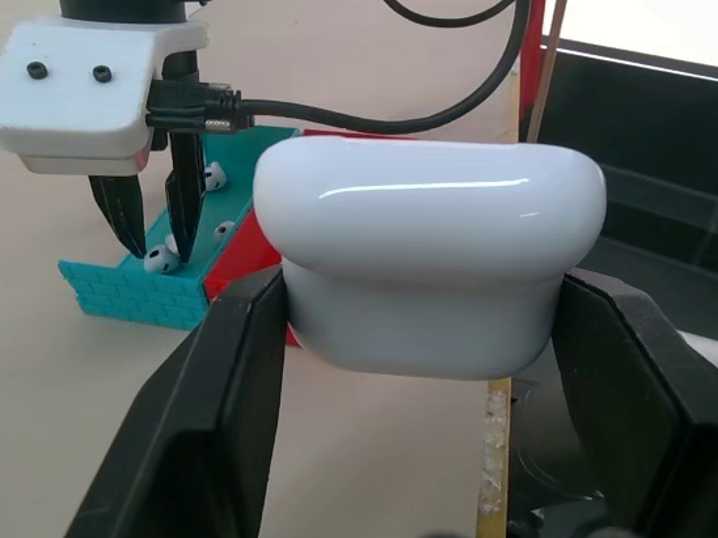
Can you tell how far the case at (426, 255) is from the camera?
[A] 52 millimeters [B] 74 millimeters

B

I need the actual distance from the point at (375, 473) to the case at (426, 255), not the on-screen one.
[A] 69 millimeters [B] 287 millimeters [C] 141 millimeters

C

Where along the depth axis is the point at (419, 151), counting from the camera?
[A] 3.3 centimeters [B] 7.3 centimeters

B

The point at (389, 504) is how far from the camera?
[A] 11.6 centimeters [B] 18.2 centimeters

B

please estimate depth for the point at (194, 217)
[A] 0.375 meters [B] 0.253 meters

B

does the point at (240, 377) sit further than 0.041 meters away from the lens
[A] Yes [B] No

A

